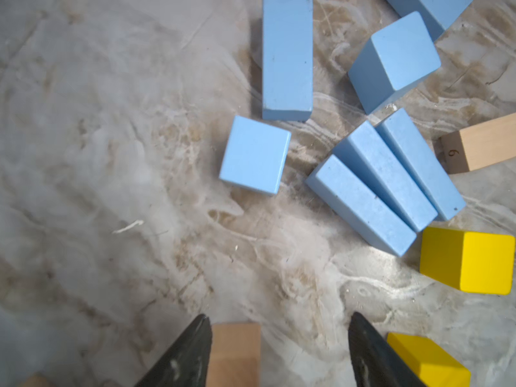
**what sideways move puts the gripper in line with the yellow cube at pixel (467, 260)?**
Right 9.8 centimeters.

**What offset, measured in the gripper's frame, separates the fingertips from the blue block at pixel (398, 58)?**
Right 6.1 centimeters, up 9.8 centimeters, forward 6.7 centimeters.

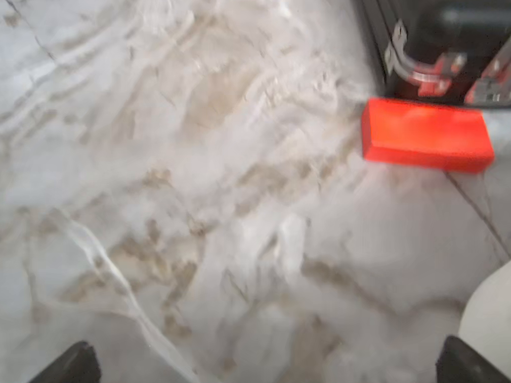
**what sideways move puts the gripper in line with the red block at pixel (409, 133)?**
Right 7.0 centimeters.

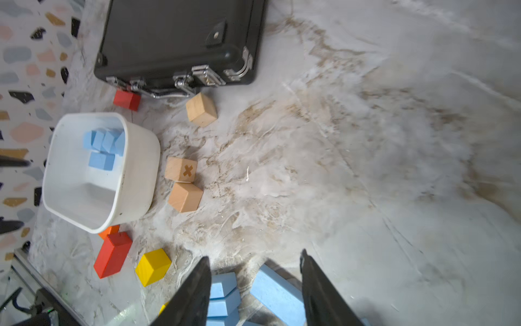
**what sideways move puts the gripper in line with the white bin at pixel (96, 198)?**
Left 32.0 centimeters.

